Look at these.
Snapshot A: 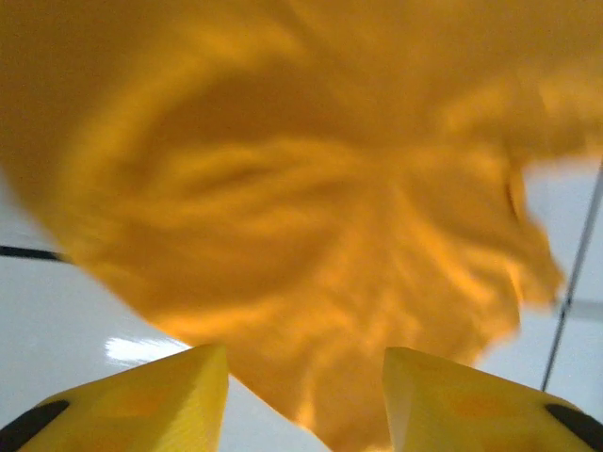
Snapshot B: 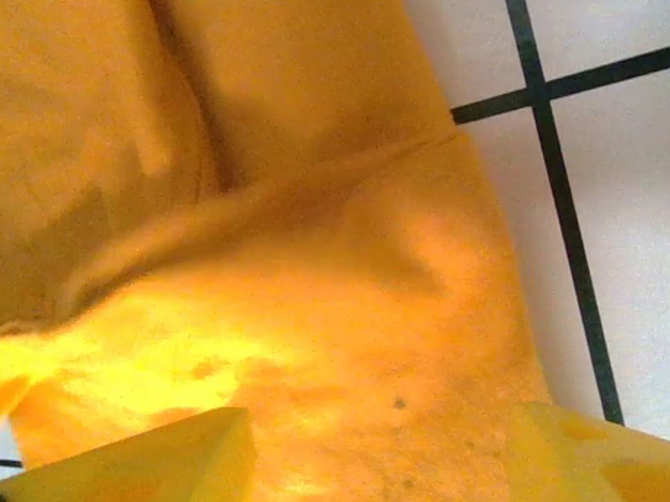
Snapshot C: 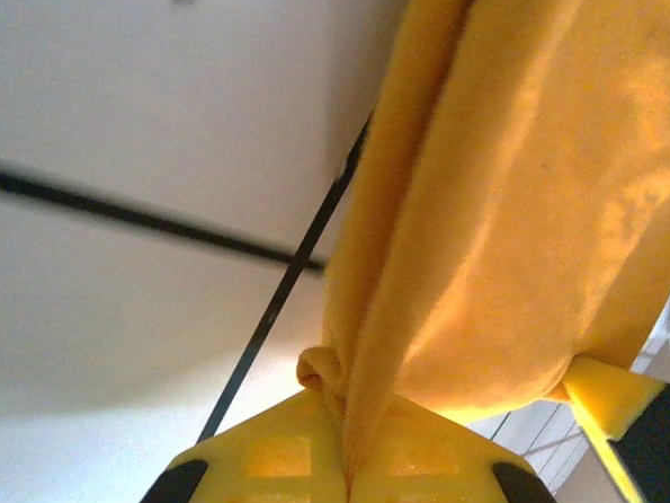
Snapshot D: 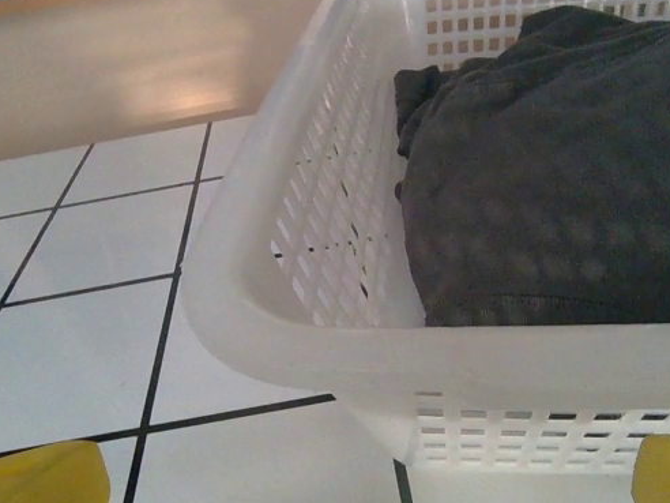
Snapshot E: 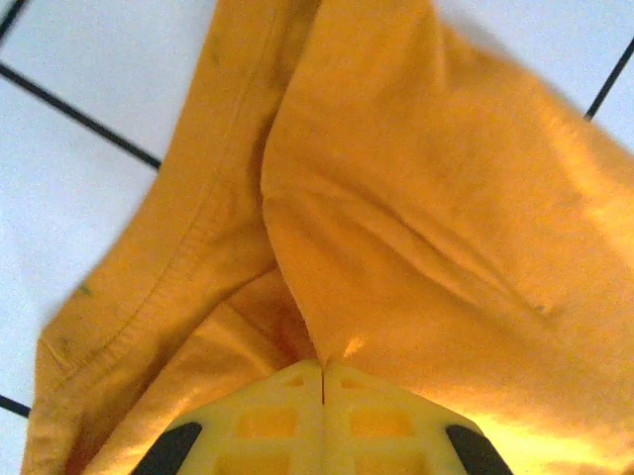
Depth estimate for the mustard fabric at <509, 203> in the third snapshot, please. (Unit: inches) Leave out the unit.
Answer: 4.6
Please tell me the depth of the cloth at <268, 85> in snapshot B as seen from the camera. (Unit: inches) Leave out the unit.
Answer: 5.5
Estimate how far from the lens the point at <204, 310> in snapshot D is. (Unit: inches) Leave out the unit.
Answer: 4.4
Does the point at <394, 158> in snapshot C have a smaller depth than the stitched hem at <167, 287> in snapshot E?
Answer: yes
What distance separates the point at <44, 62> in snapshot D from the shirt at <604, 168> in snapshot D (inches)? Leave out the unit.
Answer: 16.8
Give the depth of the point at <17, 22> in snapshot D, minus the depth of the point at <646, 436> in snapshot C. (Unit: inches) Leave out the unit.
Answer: 9.6
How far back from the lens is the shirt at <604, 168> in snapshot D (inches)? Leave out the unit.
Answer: 7.8
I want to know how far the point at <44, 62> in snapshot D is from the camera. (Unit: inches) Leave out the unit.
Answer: 17.3
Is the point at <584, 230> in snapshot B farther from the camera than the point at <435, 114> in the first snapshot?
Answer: no
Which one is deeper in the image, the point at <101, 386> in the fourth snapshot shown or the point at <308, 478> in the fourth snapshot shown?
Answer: point at <101, 386> in the fourth snapshot shown
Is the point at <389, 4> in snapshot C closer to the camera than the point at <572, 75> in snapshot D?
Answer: yes
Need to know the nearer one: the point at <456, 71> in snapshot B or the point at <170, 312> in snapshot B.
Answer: point at <456, 71> in snapshot B
